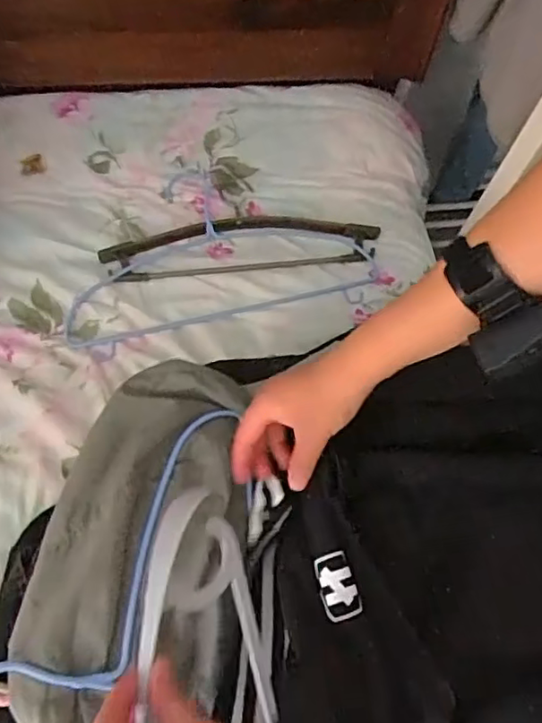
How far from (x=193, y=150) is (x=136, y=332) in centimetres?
30.6

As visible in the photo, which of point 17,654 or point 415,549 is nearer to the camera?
point 17,654

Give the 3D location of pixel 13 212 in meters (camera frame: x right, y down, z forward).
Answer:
(-0.363, -0.210, 0.796)

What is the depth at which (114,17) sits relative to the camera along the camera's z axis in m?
0.765

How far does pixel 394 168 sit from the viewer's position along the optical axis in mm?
936

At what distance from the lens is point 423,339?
0.445 meters

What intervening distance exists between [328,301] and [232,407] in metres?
0.300

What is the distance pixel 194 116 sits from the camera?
88.7cm

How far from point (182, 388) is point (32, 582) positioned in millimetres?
202

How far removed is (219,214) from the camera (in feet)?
2.836

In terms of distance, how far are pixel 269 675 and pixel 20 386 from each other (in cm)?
44.1

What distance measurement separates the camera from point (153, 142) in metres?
0.857

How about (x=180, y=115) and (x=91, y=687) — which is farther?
(x=180, y=115)

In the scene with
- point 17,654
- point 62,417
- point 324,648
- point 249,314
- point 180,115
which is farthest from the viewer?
point 180,115

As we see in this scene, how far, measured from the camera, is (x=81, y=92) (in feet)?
2.860

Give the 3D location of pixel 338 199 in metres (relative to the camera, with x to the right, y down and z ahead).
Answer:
(0.103, -0.250, 0.882)

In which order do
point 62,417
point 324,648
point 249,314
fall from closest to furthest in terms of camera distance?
1. point 324,648
2. point 62,417
3. point 249,314

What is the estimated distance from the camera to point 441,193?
1.251 metres

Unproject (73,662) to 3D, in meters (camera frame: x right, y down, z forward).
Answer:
(-0.145, 0.218, 0.445)

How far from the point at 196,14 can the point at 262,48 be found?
4.59 inches

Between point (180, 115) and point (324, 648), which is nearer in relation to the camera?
point (324, 648)

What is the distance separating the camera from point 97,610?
460 mm

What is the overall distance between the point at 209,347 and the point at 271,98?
43.8 centimetres
